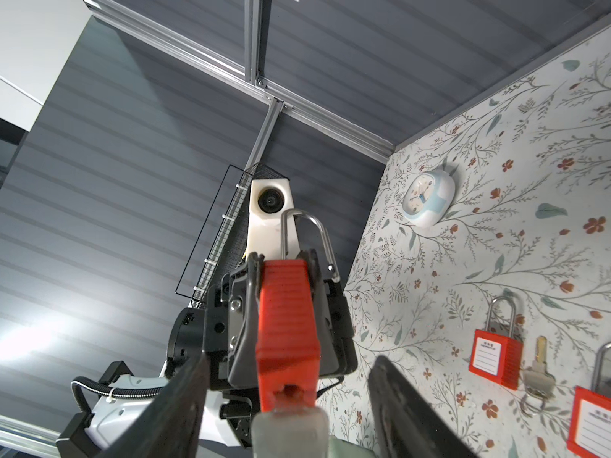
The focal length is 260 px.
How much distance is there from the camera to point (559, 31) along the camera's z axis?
38.7 cm

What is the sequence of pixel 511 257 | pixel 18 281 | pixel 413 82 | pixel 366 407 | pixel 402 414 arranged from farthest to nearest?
1. pixel 18 281
2. pixel 413 82
3. pixel 366 407
4. pixel 511 257
5. pixel 402 414

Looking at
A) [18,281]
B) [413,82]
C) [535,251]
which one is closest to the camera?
[535,251]

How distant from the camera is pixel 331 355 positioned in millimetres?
132

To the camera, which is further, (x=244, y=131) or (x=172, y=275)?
(x=244, y=131)

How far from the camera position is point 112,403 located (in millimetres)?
294

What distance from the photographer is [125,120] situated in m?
0.667

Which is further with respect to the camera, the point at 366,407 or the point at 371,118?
the point at 371,118

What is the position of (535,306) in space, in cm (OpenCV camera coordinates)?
(23.8, 7.5, 28.5)

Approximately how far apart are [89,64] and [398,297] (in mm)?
941

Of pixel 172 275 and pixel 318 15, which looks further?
pixel 172 275

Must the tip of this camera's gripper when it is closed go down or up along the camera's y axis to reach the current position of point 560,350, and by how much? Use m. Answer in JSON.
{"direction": "down", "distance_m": 0.056}

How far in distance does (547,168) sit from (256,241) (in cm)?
36.0

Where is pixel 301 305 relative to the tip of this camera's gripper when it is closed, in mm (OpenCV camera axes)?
(5, -23, -3)

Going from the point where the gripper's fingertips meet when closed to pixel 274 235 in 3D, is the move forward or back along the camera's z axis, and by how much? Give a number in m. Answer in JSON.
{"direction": "forward", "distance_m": 0.112}

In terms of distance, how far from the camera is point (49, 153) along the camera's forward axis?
2.038 feet

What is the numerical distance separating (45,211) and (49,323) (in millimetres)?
269

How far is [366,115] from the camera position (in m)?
0.725

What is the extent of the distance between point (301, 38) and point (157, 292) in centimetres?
68.7

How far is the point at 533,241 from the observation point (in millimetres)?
310

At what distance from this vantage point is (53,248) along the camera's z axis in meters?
0.620

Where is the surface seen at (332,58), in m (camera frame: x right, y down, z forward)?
(0.058, -0.359, 0.577)

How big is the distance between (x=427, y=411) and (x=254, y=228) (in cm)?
16.1

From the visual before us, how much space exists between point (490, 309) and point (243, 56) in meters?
0.743

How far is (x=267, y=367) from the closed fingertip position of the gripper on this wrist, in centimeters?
1.9

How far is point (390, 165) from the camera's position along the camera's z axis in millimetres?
750

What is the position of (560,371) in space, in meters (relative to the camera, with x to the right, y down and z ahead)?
(0.227, 0.120, 0.248)
